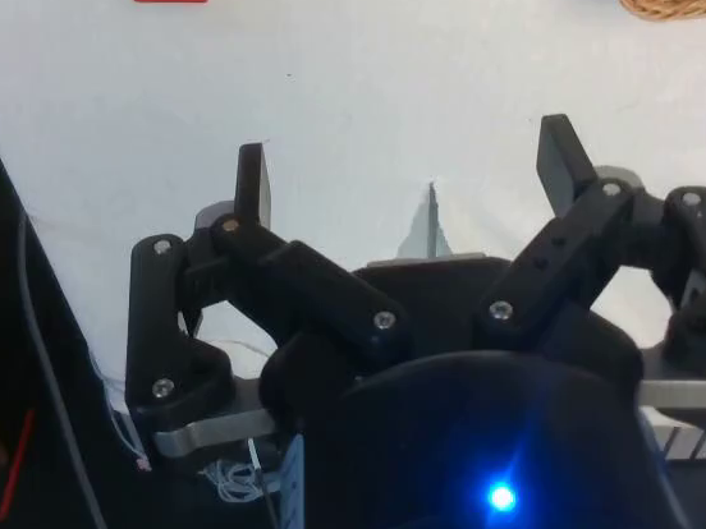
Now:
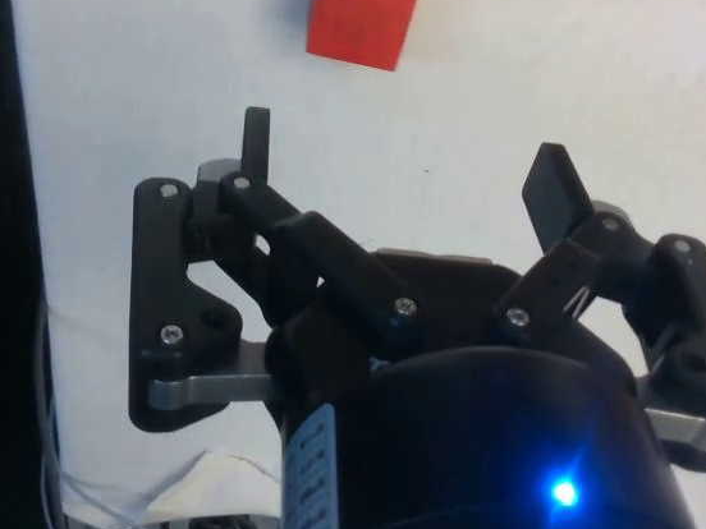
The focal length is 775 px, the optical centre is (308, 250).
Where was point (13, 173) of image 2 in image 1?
hidden
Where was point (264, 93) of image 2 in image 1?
[137, 38]
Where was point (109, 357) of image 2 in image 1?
[102, 275]
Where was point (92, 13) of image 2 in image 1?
out of view
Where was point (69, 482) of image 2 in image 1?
[110, 384]
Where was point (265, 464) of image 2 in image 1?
[257, 344]
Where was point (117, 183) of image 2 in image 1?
[54, 133]
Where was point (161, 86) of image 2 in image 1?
[58, 48]
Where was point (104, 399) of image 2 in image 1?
[111, 310]
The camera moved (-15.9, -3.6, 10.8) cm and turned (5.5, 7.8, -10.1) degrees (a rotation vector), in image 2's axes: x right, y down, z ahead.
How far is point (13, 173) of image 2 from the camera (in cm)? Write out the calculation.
In image 1: hidden, so can't triangulate
Depth: about 148.9 cm
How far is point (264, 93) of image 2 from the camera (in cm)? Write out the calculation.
In image 1: (137, 38)
Lens distortion: small
Corrected for the turn = (137, 38) rotated by (-5.5, -7.8, 10.1) degrees = (63, 74)
Shift in x = 63 - 264 = -201 px
Pixels from centre = 63 - 308 = -245 px
Depth = (focal length * move right - pixels from centre * move ahead) / shift = (775 * (-15.9) - (-245) * 10.8) / (-201) = (-12322.5 - (-2646)) / (-201) = -9676.5 / (-201) = 48.1 cm
